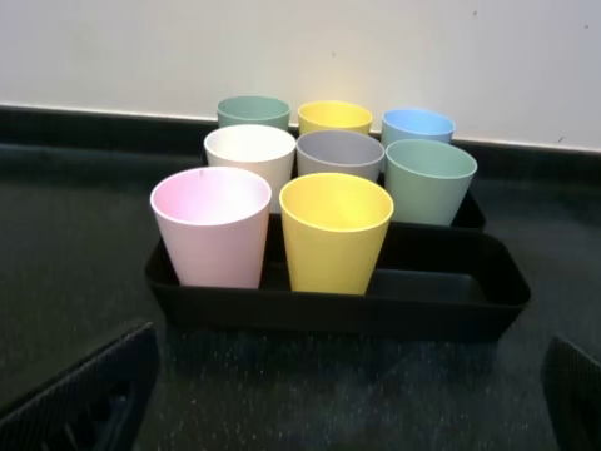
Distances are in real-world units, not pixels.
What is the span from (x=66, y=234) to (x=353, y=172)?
270 millimetres

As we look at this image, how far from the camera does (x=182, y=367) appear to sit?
26.8 centimetres

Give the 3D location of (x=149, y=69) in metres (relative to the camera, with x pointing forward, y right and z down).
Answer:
(0.531, -0.191, -0.199)

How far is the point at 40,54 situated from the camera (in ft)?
1.75

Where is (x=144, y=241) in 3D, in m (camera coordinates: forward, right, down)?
(0.386, -0.143, 0.015)

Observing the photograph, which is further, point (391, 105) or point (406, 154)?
point (391, 105)

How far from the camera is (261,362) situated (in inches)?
10.77

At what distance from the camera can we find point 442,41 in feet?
1.57

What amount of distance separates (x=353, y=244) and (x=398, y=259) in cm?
10.6

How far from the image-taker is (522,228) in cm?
42.3

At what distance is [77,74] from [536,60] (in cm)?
58.1

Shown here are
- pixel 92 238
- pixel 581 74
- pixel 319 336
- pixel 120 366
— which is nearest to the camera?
pixel 120 366

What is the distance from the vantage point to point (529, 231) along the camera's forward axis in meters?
0.42

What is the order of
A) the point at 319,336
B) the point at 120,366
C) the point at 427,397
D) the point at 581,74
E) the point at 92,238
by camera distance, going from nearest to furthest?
the point at 120,366
the point at 427,397
the point at 319,336
the point at 92,238
the point at 581,74

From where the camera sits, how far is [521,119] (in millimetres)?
517

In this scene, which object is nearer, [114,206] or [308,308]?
[308,308]

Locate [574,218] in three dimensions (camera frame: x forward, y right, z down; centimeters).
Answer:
(45.0, 32.1, -0.8)

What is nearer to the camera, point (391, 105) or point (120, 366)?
point (120, 366)

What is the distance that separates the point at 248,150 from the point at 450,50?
11.30 inches

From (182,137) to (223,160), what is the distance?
22.9 centimetres

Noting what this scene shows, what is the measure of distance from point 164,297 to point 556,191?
501 mm

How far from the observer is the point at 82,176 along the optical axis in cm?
48.7

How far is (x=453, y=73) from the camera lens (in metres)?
0.49
